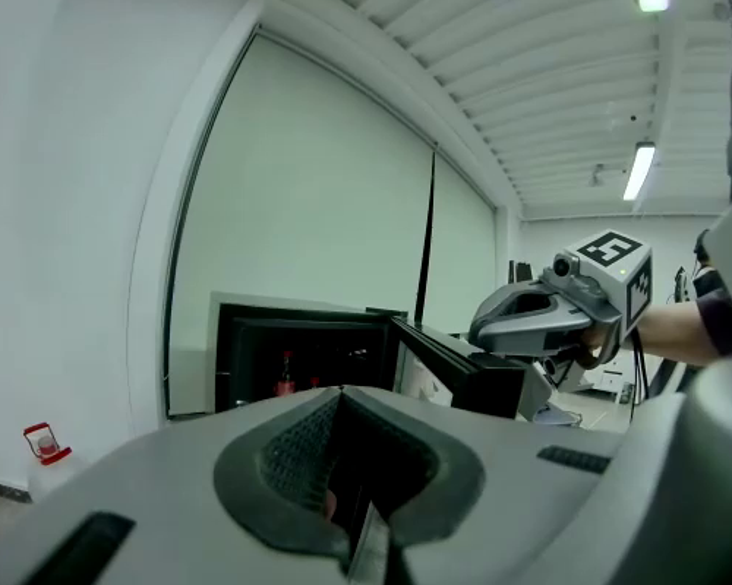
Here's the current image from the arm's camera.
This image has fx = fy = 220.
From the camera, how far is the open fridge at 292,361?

58.6 cm

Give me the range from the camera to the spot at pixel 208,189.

73.9 cm

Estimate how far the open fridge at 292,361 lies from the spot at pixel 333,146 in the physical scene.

120.7 cm

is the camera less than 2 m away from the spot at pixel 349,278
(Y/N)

Y

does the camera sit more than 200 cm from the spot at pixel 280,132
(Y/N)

N

